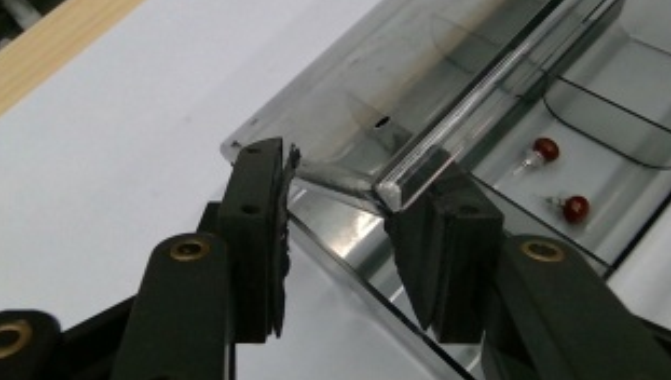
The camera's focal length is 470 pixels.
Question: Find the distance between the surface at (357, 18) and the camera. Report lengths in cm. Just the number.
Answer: 26.6

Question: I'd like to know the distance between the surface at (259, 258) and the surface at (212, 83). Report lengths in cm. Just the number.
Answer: 20.4

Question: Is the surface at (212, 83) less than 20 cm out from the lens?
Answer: No

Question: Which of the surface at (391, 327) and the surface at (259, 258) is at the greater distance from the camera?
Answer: surface at (391, 327)

